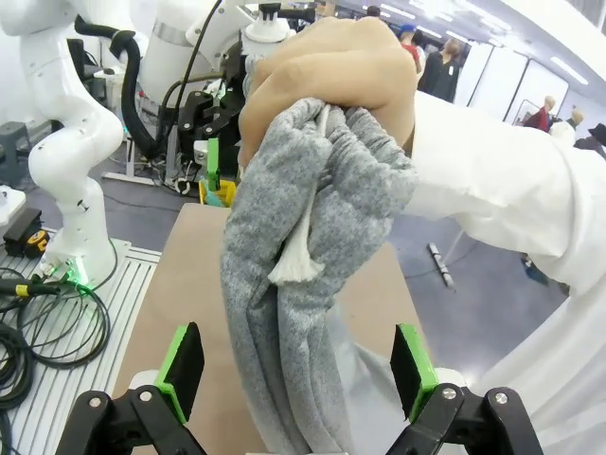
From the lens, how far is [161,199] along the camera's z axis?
228.1 cm

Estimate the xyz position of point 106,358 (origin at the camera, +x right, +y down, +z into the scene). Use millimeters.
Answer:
(-416, 255, 612)

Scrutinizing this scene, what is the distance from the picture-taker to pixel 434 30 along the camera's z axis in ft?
17.47

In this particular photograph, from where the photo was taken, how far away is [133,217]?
205.9cm

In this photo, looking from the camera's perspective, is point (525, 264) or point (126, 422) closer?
point (126, 422)

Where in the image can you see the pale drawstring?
(300, 256)

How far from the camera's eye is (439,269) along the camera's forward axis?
2481 mm

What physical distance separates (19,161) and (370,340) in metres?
2.79

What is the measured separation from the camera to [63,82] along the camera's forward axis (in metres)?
0.52

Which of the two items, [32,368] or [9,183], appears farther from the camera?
[9,183]

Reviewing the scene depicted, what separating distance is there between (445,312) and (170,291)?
194.8 cm

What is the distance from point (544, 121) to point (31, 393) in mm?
4624

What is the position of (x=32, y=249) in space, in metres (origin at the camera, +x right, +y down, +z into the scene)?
(-0.732, 0.031, 0.723)

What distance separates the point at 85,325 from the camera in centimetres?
64.7

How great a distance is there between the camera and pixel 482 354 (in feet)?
6.11

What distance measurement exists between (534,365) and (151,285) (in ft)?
2.30

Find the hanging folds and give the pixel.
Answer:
(303, 283)

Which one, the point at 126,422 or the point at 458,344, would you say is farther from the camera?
the point at 458,344

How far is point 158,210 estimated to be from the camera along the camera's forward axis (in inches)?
85.44
